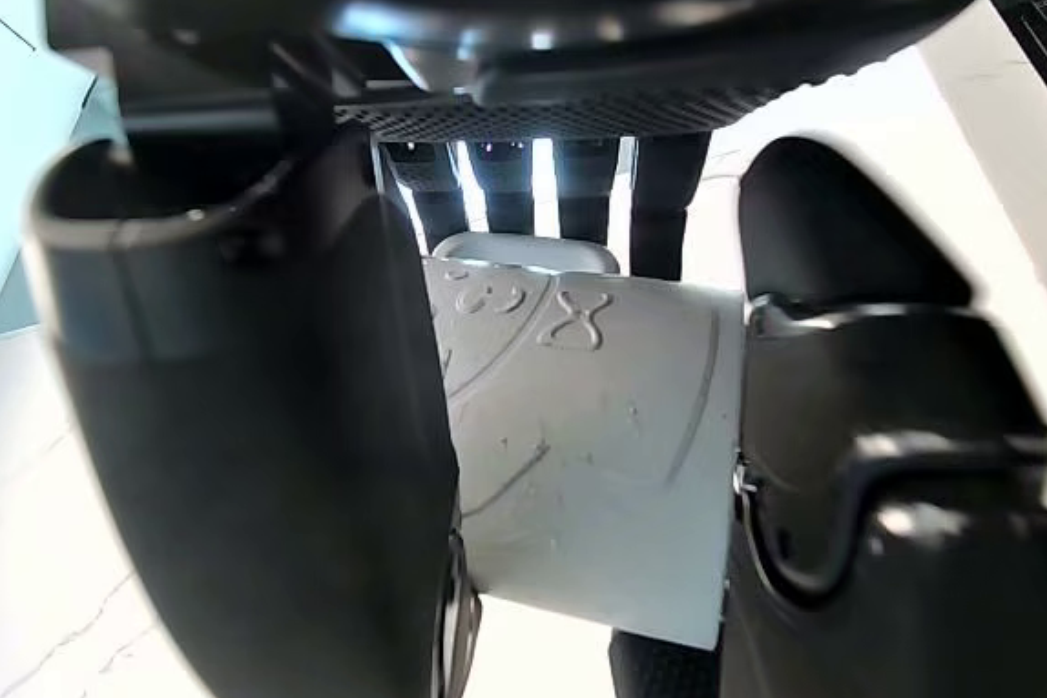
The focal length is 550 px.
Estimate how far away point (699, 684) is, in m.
0.100
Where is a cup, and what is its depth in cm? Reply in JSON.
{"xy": [573, 440], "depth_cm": 8.8}
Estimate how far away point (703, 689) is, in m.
0.100
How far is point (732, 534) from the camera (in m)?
0.072
